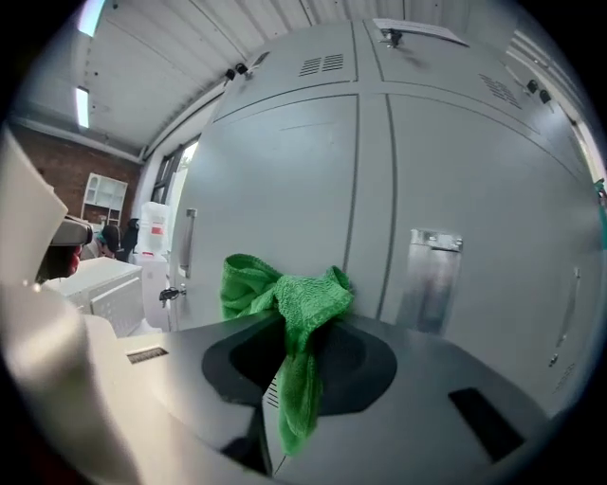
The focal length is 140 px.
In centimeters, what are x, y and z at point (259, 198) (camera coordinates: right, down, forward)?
(-4.5, -4.1, 13.7)

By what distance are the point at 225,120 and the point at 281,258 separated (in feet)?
0.846

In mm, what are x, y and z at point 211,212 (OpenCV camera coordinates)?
(-118, -35, 164)

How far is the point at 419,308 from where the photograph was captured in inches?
3.18

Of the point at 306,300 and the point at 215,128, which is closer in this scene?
the point at 306,300

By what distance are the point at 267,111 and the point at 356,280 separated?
226 mm

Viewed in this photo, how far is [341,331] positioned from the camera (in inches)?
2.74

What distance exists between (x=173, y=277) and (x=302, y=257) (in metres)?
0.253

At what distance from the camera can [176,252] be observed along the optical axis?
0.197 m

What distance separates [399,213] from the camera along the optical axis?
0.093 meters

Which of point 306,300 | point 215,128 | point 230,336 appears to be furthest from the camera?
point 215,128

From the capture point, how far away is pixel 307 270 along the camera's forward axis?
113 millimetres

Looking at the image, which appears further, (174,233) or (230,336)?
(174,233)

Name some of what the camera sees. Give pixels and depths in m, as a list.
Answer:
- door [284,180]: 0.129 m
- cloth [287,296]: 0.094 m

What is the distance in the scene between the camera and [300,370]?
84mm

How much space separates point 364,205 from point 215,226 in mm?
164

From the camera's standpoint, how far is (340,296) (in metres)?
0.086

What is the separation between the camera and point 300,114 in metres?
0.132
